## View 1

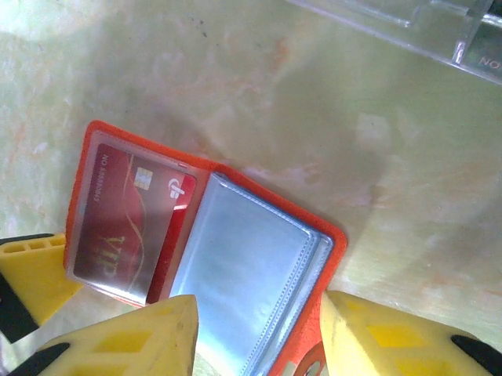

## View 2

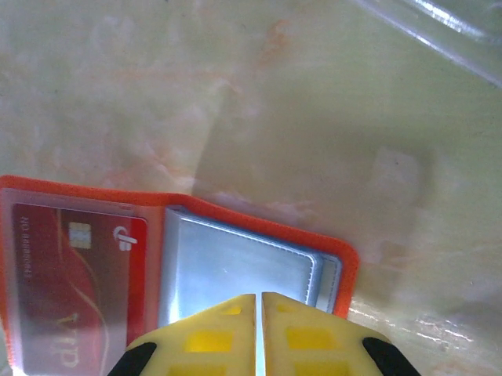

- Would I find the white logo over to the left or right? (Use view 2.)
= left
